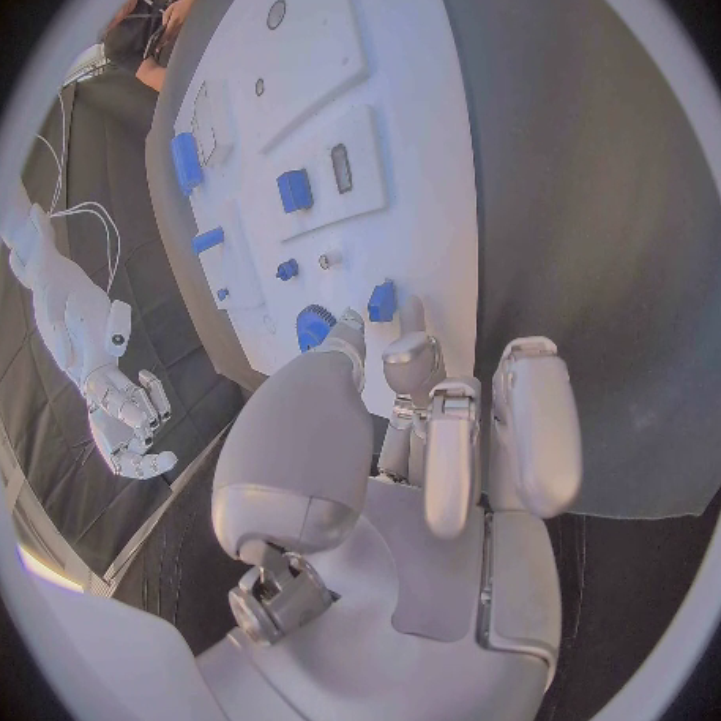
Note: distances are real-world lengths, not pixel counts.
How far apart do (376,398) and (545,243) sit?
18.6 centimetres

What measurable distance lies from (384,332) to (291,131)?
0.483ft

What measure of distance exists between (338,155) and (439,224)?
0.071 meters

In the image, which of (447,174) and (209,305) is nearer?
(447,174)

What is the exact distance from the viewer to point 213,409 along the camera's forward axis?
3.659 feet

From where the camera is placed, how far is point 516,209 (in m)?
0.084

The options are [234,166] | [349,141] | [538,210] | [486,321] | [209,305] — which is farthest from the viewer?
[209,305]

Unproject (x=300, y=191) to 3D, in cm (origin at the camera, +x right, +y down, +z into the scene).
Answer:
(-4.2, -9.3, 12.6)

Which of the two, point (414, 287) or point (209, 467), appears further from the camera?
point (209, 467)

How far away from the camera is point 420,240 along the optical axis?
119 mm

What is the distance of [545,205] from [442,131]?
0.205 ft

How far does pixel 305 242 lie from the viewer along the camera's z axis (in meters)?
0.169

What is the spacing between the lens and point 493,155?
0.252 ft

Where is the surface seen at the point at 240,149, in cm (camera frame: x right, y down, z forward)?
(-11.8, -16.3, 14.9)

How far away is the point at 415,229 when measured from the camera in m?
0.117

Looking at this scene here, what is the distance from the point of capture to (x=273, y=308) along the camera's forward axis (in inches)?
9.83

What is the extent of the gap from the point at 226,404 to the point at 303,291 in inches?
51.30

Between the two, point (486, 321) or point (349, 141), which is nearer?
point (349, 141)

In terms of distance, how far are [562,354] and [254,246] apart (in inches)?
11.39

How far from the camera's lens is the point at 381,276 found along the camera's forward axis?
5.86 inches

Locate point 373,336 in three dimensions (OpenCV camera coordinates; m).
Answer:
(0.011, -0.016, 0.184)

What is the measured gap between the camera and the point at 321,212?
13.7 centimetres

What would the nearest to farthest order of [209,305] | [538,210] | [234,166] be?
[538,210] → [234,166] → [209,305]
